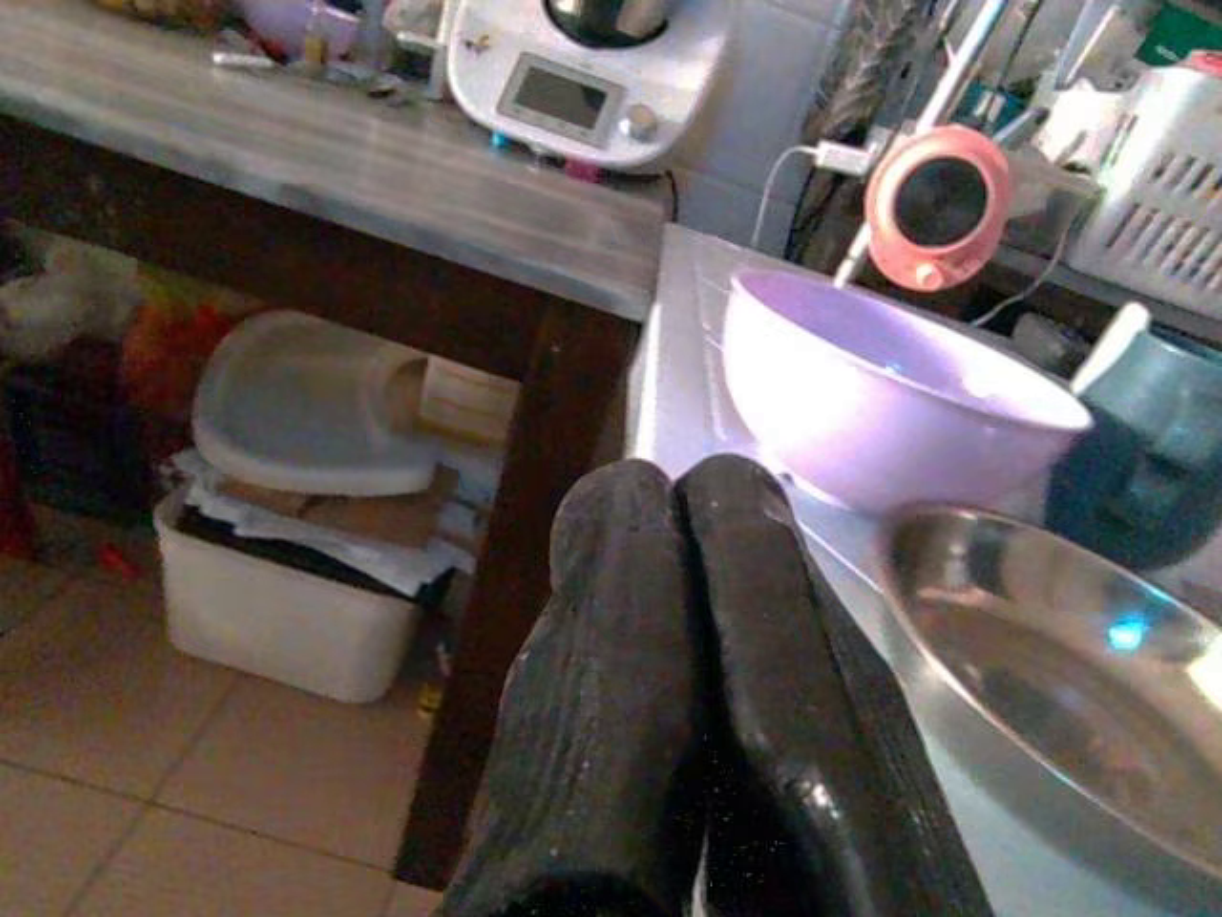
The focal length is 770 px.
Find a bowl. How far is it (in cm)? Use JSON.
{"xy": [881, 392], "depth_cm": 24.8}
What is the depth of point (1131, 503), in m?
0.304
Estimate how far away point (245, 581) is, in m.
0.874
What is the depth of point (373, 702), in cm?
97.7
